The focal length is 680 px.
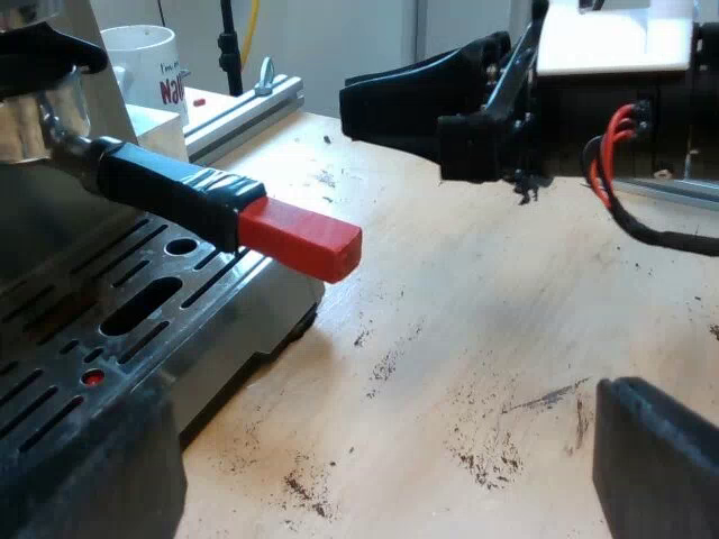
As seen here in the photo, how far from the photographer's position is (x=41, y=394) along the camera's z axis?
319mm

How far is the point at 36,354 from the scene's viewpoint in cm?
34.2

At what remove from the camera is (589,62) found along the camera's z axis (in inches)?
9.54

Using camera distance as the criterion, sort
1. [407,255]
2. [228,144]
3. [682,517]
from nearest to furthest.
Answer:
1. [682,517]
2. [407,255]
3. [228,144]

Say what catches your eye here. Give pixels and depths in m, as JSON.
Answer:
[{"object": "silver metal rail", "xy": [246, 107], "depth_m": 0.685}]

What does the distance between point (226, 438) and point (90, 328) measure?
0.092 m

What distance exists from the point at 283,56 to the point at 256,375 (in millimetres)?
1418

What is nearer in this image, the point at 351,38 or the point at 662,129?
the point at 662,129

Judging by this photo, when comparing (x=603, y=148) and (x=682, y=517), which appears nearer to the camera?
(x=682, y=517)

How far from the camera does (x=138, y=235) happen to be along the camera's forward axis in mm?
432

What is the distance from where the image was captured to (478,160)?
21.8cm

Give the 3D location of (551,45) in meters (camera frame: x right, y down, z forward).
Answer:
(0.066, -0.087, 0.249)

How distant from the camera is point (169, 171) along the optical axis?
287 millimetres

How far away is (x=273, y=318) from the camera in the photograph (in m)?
0.402

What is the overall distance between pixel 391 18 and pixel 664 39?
1.383 meters

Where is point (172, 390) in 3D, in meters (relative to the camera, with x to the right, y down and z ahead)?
(-0.096, 0.051, 0.336)

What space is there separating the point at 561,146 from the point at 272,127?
0.502 metres

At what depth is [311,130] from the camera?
70.8 cm
